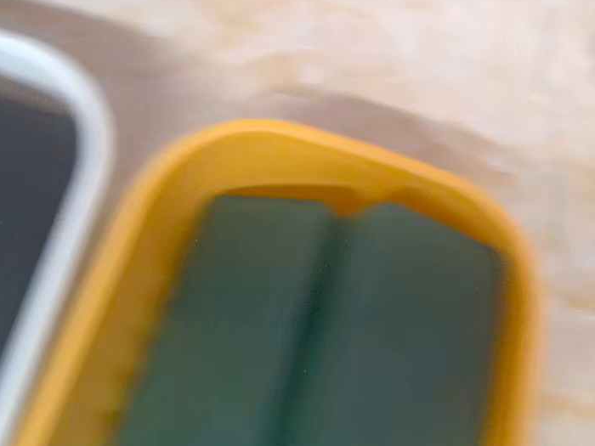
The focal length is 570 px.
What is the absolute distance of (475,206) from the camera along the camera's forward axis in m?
0.23

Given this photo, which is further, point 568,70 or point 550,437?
point 568,70

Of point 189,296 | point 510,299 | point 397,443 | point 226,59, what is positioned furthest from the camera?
point 226,59

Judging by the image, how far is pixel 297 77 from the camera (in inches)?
12.83

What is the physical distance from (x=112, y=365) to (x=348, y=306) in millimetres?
90

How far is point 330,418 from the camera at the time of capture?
198mm

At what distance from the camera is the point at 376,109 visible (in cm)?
32.1

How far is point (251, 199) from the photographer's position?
0.840 feet

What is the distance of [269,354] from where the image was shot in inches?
8.76

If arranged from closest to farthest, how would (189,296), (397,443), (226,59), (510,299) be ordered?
(397,443) → (510,299) → (189,296) → (226,59)

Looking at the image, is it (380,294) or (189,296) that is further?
(189,296)

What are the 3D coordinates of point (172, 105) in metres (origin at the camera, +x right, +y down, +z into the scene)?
(-0.062, -0.058, 0.319)

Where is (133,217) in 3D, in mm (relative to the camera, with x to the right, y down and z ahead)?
(-57, -2, 227)

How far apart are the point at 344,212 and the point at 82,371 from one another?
0.383ft

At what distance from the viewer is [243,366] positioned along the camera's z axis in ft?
0.74

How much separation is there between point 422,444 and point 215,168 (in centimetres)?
13.1

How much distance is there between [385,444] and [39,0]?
0.927 ft

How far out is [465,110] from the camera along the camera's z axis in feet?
1.06

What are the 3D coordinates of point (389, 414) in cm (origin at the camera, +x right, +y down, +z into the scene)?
(3.4, 6.3, 20.3)

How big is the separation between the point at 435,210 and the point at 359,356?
0.240 ft

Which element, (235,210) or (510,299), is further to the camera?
(235,210)

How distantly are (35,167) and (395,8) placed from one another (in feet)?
0.69

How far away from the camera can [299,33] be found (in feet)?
1.10
